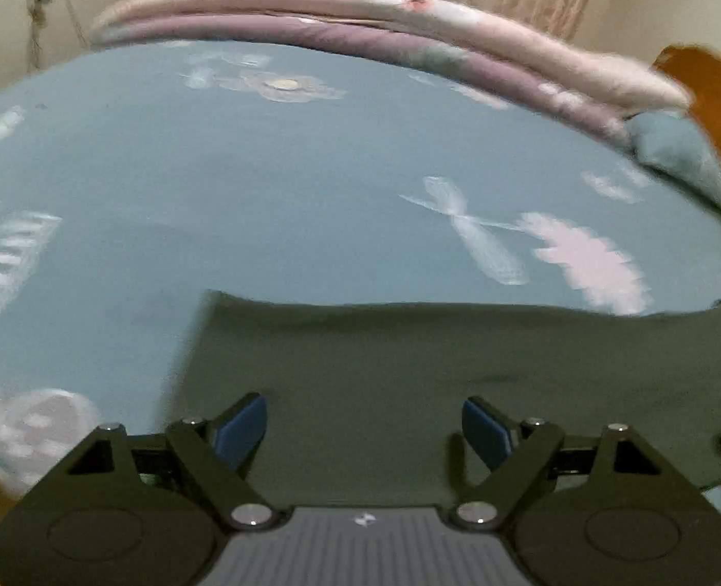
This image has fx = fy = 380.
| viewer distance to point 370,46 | 0.830 m |
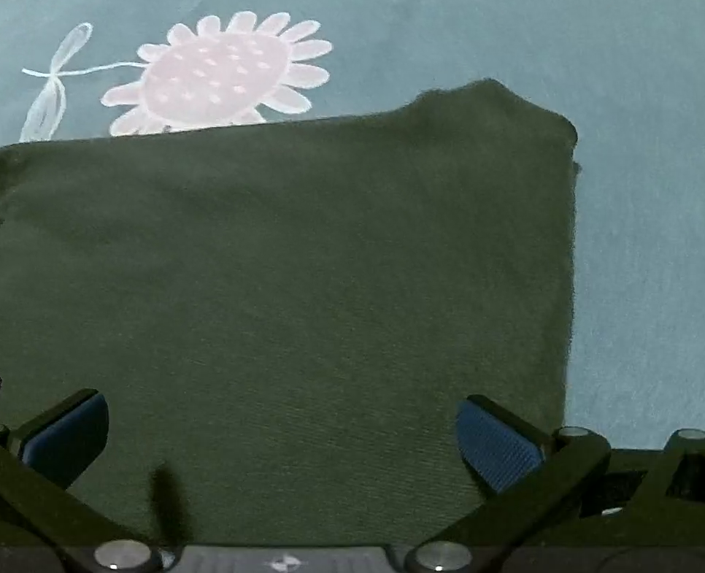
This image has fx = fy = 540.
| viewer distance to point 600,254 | 0.205 m |
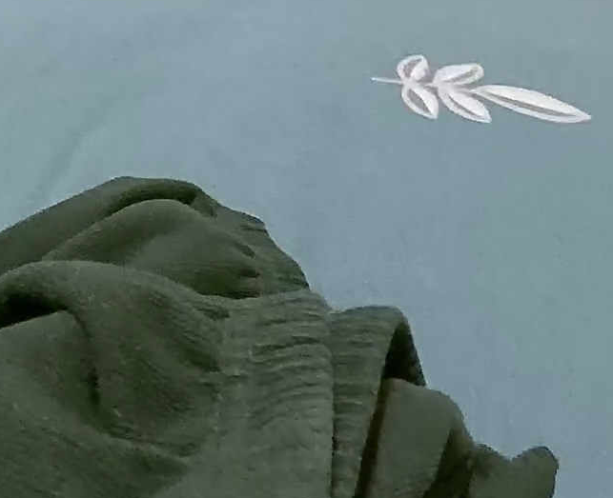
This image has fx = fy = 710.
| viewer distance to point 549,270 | 0.288 m |
